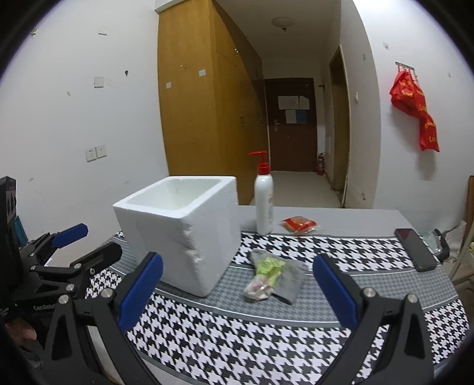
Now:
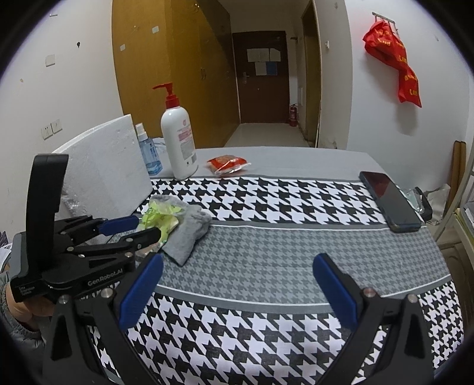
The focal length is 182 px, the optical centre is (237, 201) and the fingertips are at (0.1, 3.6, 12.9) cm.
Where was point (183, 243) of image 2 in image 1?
[295, 288]
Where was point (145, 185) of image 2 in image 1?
[238, 239]
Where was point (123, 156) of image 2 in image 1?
[230, 214]
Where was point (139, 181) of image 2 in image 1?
[236, 235]
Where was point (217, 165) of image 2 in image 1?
[293, 226]
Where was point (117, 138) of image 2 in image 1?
[229, 199]
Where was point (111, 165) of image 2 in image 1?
[223, 222]
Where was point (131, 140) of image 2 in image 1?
[235, 201]
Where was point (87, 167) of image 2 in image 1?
[211, 223]
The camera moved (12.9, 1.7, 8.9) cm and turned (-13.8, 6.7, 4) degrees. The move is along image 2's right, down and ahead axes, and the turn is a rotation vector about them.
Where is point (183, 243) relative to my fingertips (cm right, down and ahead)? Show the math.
In image 1: (295, 288)
Lens distortion: too large to triangulate
Depth by eye ~ 20.2 cm
Right of the camera ~ -6.3 cm
Down from the camera ~ 4.9 cm
Offset = (right, down, depth) - fingertips = (-6.3, 4.9, 20.2) - (0.1, 3.6, 12.9) = (-6.4, 1.3, 7.3) cm
If I closed now, would that point be between the fingertips? no
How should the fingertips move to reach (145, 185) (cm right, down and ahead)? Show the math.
In image 1: (238, 239)
Lens distortion: too large to triangulate
Depth by eye ~ 30.7 cm
Right of the camera ~ -17.0 cm
Down from the camera ~ -2.9 cm
Offset = (right, down, depth) - fingertips = (-17.0, -2.9, 30.7) - (0.1, 3.6, 12.9) = (-17.1, -6.5, 17.8) cm
If I closed now, would that point be between the fingertips? no
